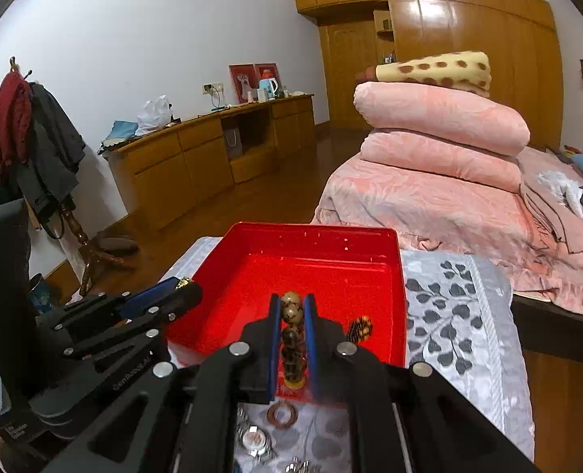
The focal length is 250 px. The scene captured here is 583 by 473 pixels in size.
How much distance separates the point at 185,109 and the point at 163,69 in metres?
0.434

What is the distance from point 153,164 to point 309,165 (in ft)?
4.570

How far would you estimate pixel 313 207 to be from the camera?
1573 millimetres

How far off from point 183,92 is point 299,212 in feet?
4.879

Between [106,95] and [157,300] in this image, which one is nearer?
[157,300]

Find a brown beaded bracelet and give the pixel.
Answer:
(292, 328)

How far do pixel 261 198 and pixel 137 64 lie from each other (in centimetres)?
152.6

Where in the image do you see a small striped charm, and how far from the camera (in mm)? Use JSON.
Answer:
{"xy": [358, 328], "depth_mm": 258}

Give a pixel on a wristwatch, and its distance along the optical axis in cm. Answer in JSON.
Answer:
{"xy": [253, 438], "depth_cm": 17.3}

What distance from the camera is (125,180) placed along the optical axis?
1.332 metres

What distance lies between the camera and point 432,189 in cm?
66.7

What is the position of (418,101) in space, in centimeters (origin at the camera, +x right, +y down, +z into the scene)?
(40.7, -43.9, 63.3)

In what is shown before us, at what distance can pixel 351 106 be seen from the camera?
338.3cm

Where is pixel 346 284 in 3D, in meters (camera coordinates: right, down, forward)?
(0.078, 0.067, 0.341)

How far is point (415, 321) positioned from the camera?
26.5cm

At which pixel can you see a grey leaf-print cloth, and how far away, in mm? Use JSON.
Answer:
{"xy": [452, 307], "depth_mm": 267}

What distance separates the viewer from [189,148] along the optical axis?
58.92 inches

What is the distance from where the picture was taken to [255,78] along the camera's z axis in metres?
2.312

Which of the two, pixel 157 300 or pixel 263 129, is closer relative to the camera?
pixel 157 300

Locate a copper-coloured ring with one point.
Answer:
(281, 414)

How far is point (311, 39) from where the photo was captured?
2.843m

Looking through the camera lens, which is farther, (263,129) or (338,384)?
(263,129)
